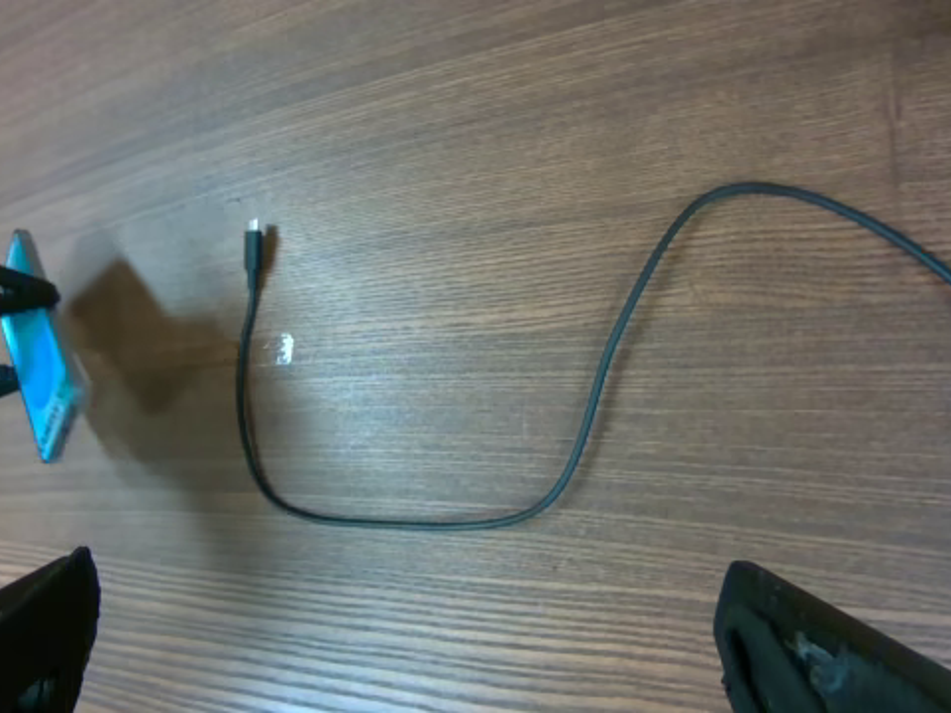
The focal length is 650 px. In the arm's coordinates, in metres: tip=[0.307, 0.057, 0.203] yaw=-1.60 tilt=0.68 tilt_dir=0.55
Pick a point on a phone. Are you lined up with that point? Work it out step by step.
Phone: pixel (50, 379)
Going straight down, the gripper lands at: (601, 490)
Error right in the picture: about -0.292 m
Error up in the picture: about 0.053 m
Picture right, in the arm's axes = (cos(yaw), sin(yaw)) = (cos(-1.60), sin(-1.60)) = (-0.029, -1.000)
Picture up, in the arm's axes = (-sin(yaw), cos(yaw)) = (1.000, -0.029)
Move = error right * picture right + error up * picture up = -0.292 * (-0.029, -1.000) + 0.053 * (1.000, -0.029) = (0.061, 0.290) m
Target = tip + move = (0.307, 0.057) + (0.061, 0.290) = (0.368, 0.347) m
Distance to move = sqrt(0.061^2 + 0.290^2) = 0.296 m
Lined up (within 0.02 m)? 0.296 >= 0.02, so no
